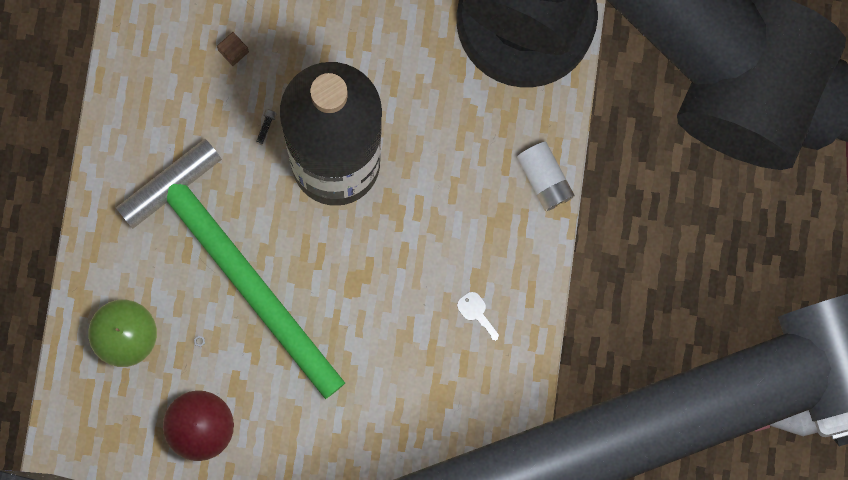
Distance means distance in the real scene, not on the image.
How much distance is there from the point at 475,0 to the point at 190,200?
1.158ft

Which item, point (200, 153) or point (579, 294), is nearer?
point (200, 153)

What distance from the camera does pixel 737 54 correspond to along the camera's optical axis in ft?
4.806

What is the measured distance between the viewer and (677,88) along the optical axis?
2737 mm

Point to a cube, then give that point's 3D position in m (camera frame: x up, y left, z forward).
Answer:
[232, 49], at (0.187, 0.188, 1.773)

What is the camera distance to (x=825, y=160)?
2728mm

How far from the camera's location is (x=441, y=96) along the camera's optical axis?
1.795 meters

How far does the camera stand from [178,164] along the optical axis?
5.748 feet

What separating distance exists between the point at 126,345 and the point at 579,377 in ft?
3.628

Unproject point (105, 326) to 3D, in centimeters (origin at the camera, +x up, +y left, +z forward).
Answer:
(-8.1, 29.9, 169.4)

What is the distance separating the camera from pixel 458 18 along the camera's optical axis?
177.4 centimetres

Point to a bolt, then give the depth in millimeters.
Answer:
[266,125], 1776 millimeters

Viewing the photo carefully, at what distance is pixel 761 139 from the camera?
1473mm

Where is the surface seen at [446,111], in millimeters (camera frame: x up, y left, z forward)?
(128, -22, 1793)

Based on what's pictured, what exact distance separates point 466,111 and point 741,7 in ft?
1.305

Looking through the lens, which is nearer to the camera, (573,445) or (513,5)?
(573,445)

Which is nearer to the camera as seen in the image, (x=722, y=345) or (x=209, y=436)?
(x=209, y=436)

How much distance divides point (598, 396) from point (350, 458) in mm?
982

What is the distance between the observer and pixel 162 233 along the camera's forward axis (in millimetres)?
1767
